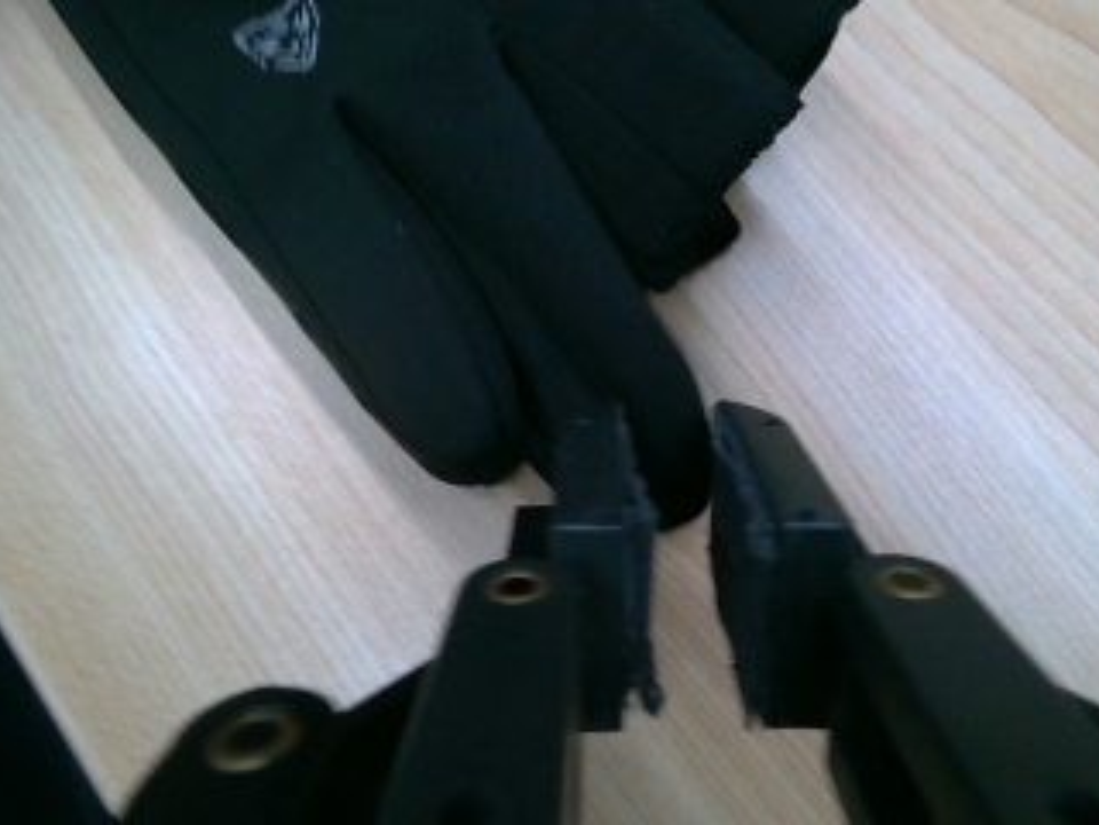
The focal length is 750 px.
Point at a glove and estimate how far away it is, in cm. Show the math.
Position in the image: (348, 132)
Edge pixels: (301, 316), (540, 126)
Apparent span = √((540 - 301)² + (316 - 126)²) = 305 px
True span ≈ 5.1 cm
Depth = focal length × true span / apparent span = 750 × 5.1 / 305 = 12.5 cm
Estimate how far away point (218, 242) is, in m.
0.14
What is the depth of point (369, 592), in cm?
13.1
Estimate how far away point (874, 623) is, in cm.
6.4
